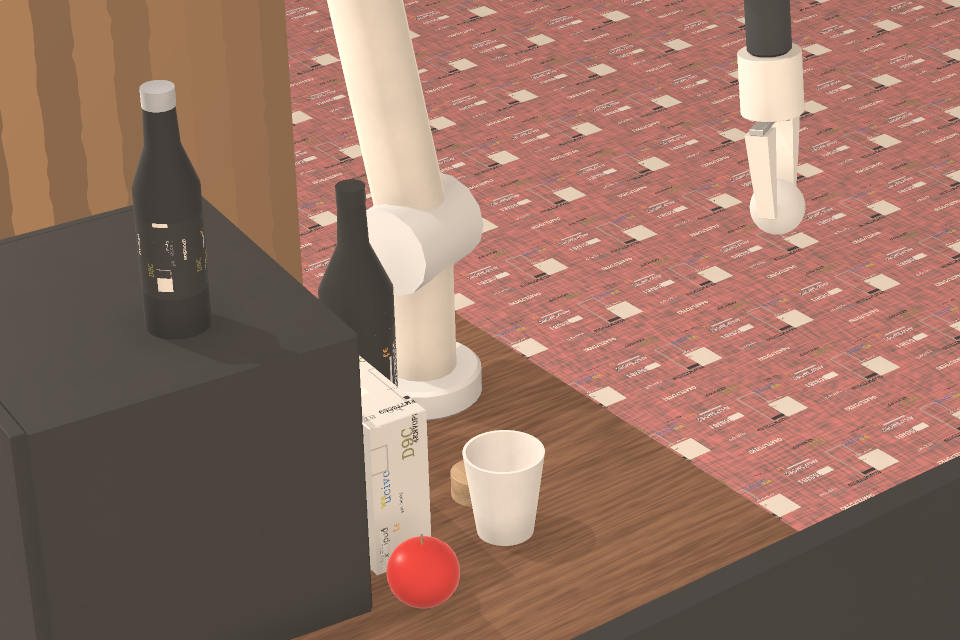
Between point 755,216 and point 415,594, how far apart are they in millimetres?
473

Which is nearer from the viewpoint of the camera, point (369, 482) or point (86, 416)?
point (86, 416)

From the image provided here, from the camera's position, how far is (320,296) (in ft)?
8.454

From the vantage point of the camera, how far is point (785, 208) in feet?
7.801

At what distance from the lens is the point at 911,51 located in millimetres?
5136

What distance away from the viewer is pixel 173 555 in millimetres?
2275

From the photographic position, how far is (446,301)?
2.693 metres

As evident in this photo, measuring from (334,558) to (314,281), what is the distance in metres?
1.999

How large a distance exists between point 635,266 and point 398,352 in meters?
1.690

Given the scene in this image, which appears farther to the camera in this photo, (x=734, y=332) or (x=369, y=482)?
(x=734, y=332)

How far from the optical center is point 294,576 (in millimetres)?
2356

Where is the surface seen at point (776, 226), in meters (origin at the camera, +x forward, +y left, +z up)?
(2.386, -0.275, 0.087)

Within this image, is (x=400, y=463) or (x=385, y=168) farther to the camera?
(x=385, y=168)

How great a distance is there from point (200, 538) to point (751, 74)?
64.7 centimetres

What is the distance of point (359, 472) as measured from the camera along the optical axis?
2.344 meters

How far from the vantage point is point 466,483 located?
8.404 ft

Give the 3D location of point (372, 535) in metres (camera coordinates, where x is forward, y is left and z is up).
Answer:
(2.455, 0.103, -0.206)

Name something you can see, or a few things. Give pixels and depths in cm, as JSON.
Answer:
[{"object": "ball", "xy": [785, 210], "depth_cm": 237.8}, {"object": "bottle", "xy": [169, 223], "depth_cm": 222.6}]
